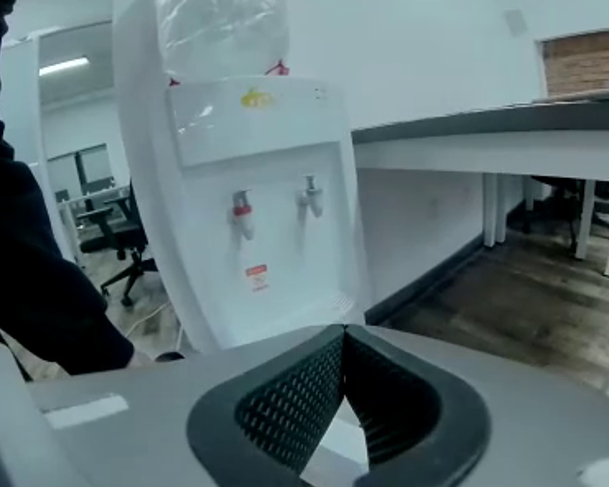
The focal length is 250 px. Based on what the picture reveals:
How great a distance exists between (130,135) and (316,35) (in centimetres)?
56.0

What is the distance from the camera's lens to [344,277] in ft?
1.494

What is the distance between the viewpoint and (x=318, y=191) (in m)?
0.348

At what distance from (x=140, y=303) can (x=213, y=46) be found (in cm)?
164.6

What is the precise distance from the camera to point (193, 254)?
0.322 metres

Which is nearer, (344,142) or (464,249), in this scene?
(344,142)

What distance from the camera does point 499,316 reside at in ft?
2.617

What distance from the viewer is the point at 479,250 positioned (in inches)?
49.04

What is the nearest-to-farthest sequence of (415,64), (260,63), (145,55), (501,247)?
1. (260,63)
2. (145,55)
3. (415,64)
4. (501,247)

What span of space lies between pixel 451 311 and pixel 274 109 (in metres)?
1.003

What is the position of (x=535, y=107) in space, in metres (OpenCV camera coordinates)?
(0.203, -0.113, 0.141)

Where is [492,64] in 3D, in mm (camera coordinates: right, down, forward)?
(1094, -1026, 961)

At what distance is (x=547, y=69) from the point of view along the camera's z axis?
1022 millimetres

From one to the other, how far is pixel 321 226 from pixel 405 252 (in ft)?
2.202

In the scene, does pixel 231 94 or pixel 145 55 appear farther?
pixel 145 55

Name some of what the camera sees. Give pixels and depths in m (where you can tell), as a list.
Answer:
- table [558, 122]: 0.129 m
- dispenser [257, 216]

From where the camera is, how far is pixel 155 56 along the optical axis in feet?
1.420

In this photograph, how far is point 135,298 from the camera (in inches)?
61.47
